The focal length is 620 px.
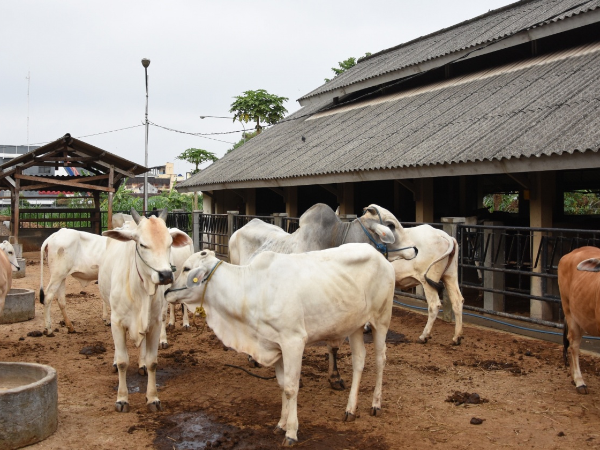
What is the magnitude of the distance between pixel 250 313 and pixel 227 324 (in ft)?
0.89

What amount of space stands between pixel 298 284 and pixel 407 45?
16043 millimetres

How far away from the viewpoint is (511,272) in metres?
7.53

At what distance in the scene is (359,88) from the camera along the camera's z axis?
1675cm

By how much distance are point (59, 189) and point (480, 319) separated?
13.7 meters

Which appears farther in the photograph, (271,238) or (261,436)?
(271,238)

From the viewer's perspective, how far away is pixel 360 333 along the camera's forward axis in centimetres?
504

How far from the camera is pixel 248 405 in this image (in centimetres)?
529

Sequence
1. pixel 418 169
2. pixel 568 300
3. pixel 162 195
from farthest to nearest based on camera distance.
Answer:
pixel 162 195
pixel 418 169
pixel 568 300

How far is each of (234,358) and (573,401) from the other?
347cm

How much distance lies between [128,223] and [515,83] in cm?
840

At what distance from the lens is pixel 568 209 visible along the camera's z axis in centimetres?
2875

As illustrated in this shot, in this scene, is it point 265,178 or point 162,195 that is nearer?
point 265,178

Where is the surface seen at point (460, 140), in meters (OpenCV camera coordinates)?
(2.56, -1.36, 10.00)

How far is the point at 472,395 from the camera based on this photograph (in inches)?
217

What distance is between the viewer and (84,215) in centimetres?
2479

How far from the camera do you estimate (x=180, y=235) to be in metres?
5.54

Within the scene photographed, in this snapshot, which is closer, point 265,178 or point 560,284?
point 560,284

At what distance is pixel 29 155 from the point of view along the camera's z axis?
16070mm

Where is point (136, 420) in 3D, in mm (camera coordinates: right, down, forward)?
(-1302, 1557, 4866)

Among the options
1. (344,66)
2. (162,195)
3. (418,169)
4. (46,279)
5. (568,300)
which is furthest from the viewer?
(162,195)

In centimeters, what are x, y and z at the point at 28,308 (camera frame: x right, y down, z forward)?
(-402, 124, 901)

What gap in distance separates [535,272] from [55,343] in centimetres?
598
